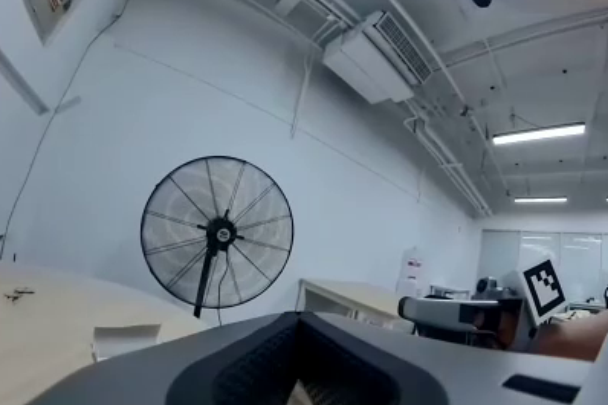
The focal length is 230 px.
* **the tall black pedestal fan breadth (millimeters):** 799
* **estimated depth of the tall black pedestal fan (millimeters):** 1168
